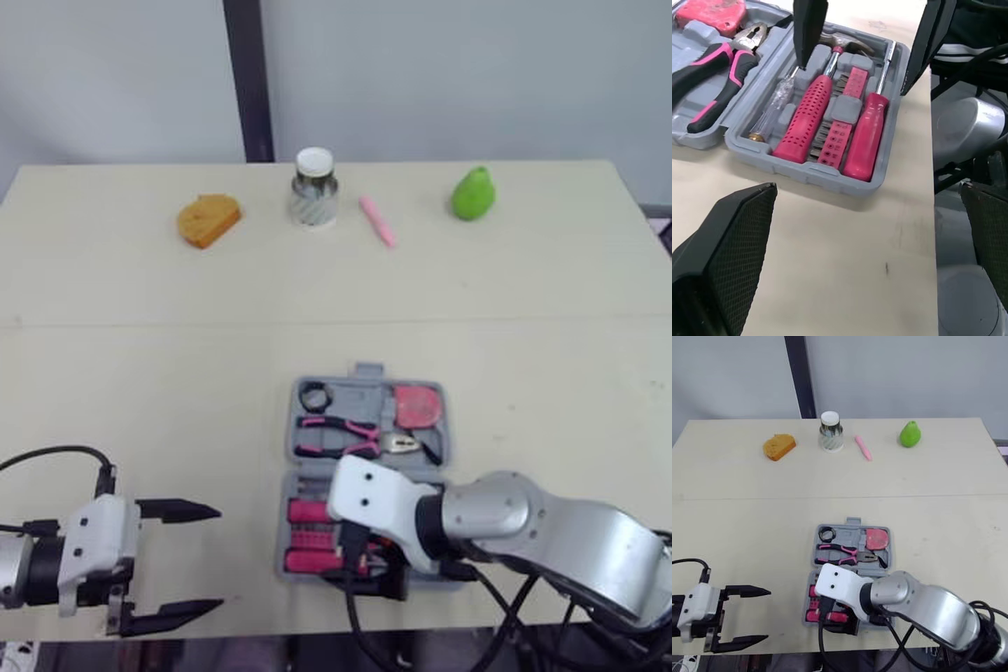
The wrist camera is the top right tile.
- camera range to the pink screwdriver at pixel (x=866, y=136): 210 millimetres
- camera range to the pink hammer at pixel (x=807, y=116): 223 millimetres
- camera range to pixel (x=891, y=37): 329 millimetres
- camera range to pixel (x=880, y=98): 236 millimetres
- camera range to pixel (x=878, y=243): 184 millimetres
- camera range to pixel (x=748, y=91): 228 millimetres
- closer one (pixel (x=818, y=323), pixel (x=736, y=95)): pixel (x=818, y=323)
